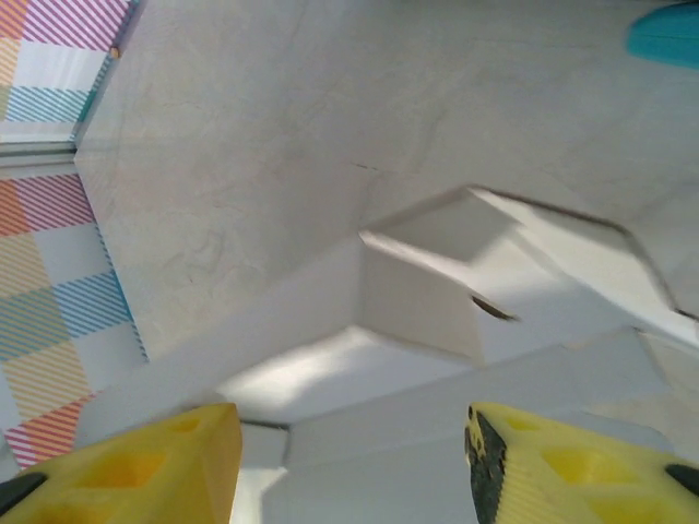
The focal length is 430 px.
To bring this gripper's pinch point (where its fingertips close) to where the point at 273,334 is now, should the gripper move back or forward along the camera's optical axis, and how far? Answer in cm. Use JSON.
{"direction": "forward", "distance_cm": 2.6}

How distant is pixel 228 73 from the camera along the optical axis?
1.188 feet

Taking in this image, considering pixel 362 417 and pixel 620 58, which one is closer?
pixel 620 58

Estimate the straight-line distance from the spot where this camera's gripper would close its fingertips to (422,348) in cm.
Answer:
2.5

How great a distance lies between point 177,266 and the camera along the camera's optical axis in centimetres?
51.1

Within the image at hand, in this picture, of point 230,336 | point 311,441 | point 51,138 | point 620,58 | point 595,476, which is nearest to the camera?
point 595,476

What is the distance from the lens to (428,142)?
0.255 meters

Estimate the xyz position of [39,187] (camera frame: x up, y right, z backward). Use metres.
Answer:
(0.121, -0.480, -0.670)

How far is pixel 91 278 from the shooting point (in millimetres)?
683

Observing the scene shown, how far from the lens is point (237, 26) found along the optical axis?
34.0 cm

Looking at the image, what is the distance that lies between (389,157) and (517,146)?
8.1 centimetres

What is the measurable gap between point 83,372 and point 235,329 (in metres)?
0.635

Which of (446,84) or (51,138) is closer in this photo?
(446,84)

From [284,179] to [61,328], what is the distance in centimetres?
50.3

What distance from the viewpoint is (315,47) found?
294mm

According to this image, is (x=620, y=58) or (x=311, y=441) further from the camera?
(x=311, y=441)

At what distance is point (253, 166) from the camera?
36.8 cm

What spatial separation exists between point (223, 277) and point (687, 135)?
0.387 metres

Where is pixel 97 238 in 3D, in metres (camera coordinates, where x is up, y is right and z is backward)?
(0.042, -0.409, -0.706)

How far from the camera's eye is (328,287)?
0.359ft

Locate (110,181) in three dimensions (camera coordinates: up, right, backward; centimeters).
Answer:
(11.2, -32.0, -58.4)

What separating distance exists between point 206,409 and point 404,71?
230 millimetres

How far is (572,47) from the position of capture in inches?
7.68

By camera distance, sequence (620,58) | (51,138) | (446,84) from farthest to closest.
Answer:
(51,138), (446,84), (620,58)

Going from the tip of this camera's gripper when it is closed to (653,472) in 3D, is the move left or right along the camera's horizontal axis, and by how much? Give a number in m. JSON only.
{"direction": "right", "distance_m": 0.044}

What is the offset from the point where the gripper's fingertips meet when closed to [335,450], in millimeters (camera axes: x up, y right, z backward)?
(-79, -7, -168)

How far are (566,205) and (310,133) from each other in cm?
18.3
